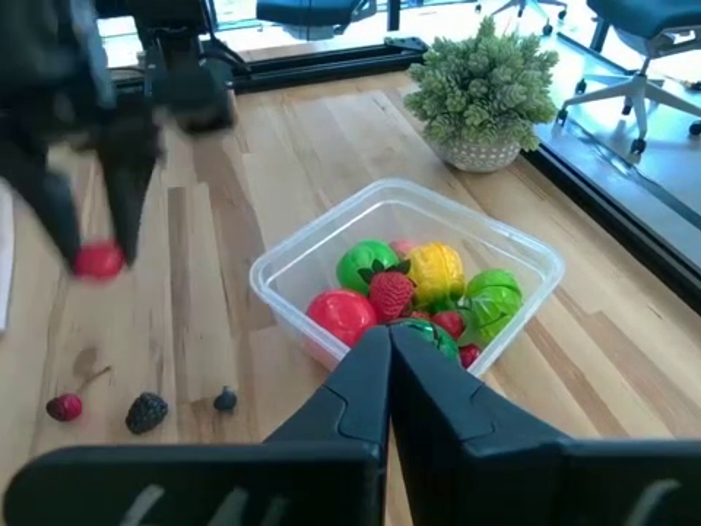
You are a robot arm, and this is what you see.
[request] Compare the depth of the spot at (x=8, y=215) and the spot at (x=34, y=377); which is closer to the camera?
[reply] spot at (x=34, y=377)
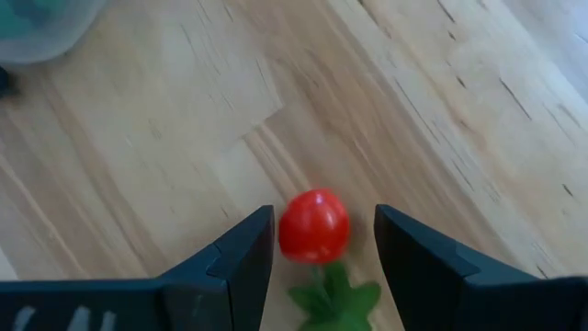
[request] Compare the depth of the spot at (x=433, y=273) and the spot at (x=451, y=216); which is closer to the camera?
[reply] spot at (x=433, y=273)
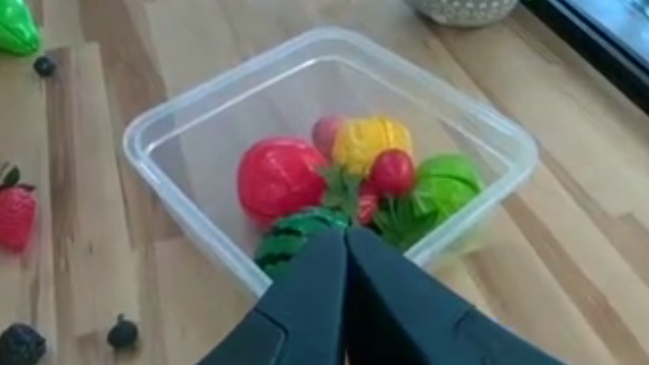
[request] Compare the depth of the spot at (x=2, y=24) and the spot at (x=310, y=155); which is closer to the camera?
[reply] spot at (x=310, y=155)
